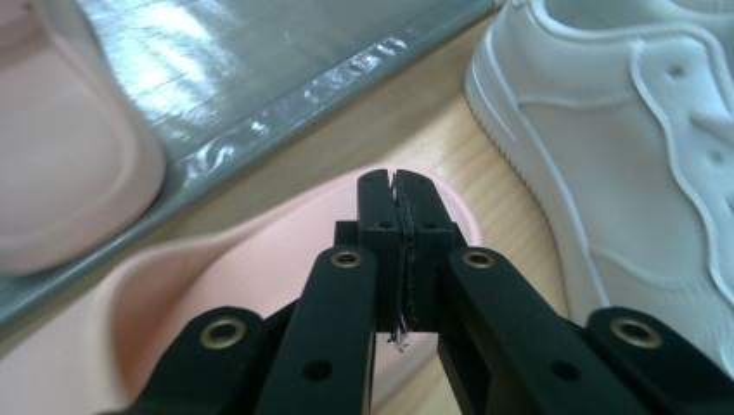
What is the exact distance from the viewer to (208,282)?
15.9 cm

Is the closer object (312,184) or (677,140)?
(677,140)

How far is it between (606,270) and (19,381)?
0.242 metres

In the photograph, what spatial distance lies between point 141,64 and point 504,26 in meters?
0.214

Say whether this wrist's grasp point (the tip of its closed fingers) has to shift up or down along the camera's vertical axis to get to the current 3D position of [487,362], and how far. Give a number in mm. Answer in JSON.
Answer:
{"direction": "down", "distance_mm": 22}

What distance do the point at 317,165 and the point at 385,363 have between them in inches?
4.31

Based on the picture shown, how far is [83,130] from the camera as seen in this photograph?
0.171 m

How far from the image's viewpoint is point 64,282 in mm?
167

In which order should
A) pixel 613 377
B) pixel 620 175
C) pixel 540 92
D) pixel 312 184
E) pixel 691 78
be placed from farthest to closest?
pixel 312 184
pixel 540 92
pixel 620 175
pixel 691 78
pixel 613 377

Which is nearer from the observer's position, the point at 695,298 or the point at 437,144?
the point at 695,298

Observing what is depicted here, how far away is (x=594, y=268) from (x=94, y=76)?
0.837 feet

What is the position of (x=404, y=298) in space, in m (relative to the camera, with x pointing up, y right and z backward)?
(-0.020, 0.008, -0.083)

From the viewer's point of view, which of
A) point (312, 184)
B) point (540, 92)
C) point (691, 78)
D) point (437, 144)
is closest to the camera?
point (691, 78)

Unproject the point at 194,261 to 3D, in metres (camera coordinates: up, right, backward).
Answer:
(-0.023, -0.073, -0.160)

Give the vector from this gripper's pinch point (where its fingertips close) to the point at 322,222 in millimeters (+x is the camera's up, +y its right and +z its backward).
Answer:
(-5, -31, -72)

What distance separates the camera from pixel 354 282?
6.7 cm

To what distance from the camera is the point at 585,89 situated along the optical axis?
0.151m

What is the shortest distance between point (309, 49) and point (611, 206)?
0.649 ft

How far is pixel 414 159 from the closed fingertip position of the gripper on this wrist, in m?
0.113

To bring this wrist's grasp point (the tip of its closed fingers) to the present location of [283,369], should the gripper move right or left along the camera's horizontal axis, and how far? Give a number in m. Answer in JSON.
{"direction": "left", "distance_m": 0.021}

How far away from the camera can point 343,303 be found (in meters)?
0.062

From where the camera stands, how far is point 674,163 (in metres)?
0.128

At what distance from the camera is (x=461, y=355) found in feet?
0.236

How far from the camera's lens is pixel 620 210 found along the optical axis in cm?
15.2

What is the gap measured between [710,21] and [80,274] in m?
0.263

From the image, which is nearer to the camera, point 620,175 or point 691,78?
point 691,78

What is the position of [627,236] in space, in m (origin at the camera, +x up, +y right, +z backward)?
(-0.011, 0.104, -0.149)
